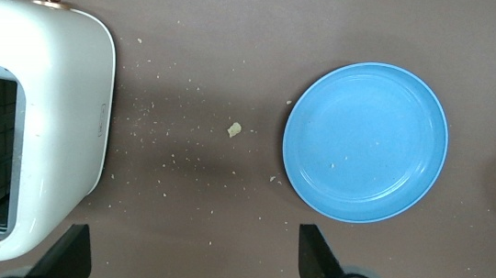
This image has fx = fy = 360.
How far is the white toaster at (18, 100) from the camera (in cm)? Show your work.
True size ≈ 21.0 cm
Edge pixels: (18, 1), (18, 256)
Size in pixels = 256 - 1 = 255 px
Depth = focal length · true size / size in pixels = 360 · 21.0 / 255 = 29.6 cm
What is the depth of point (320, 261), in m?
0.12
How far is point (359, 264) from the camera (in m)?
0.47
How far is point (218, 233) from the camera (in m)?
0.47
